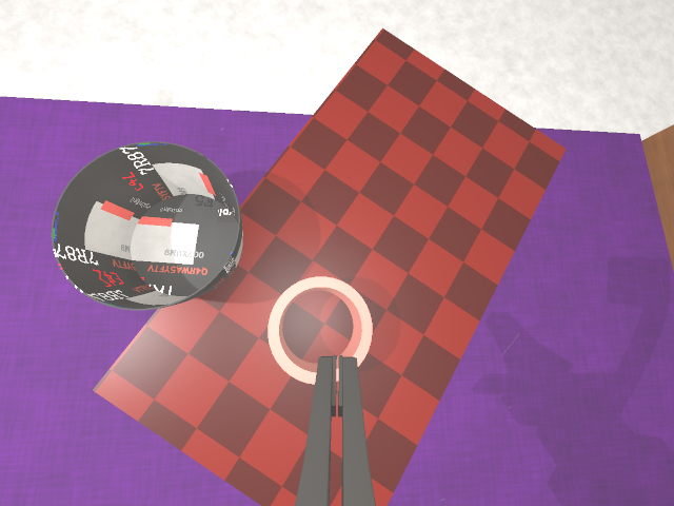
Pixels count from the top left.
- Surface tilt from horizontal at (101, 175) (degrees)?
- 83°.
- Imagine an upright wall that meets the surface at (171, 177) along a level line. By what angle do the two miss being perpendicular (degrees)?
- 79°.
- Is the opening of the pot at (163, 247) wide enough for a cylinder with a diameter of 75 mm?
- Yes.
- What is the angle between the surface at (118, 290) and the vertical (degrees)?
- 10°.
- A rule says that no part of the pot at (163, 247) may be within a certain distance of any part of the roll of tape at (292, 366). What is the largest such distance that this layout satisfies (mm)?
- 50 mm.
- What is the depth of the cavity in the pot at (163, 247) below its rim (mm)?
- 78 mm.
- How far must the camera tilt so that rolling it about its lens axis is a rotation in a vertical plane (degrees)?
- 77°.
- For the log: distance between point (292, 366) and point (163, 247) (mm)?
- 181 mm.
